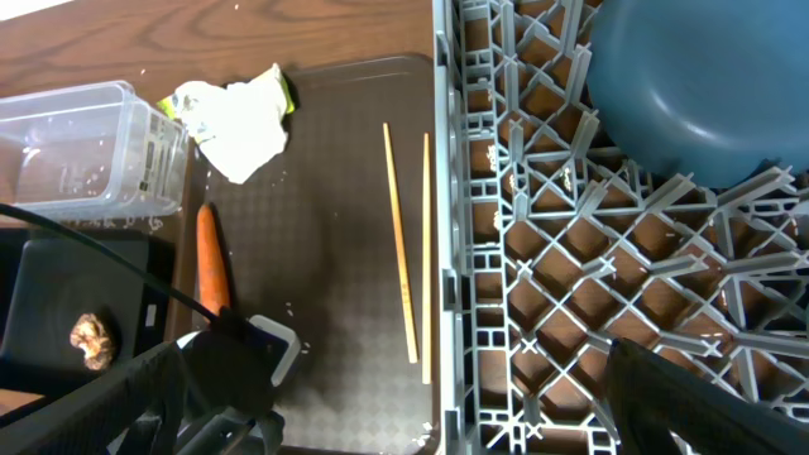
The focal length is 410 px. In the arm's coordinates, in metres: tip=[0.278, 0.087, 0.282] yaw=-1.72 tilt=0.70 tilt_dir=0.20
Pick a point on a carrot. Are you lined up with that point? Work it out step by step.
Carrot: at (215, 296)
Where the gripper would land, going straight down: (490, 334)
Gap right in the image ≈ -0.276 m
Gap up in the image ≈ 0.032 m
Image right, in the arm's axes = (cos(yaw), sin(yaw)) = (cos(-1.72), sin(-1.72)) = (-0.149, -0.989)
Image up, in the arm's axes = (-sin(yaw), cos(yaw)) = (0.989, -0.149)
Move = gap right × image right + gap up × image up = -0.276 × (-0.149, -0.989) + 0.032 × (0.989, -0.149) = (0.073, 0.268) m
New position = tip + move = (0.278, 0.087) + (0.073, 0.268) = (0.351, 0.355) m
Length of the move = √(0.073² + 0.268²) = 0.278 m
Lined up (within 0.02 m)? 0.278 ≥ 0.02, so no
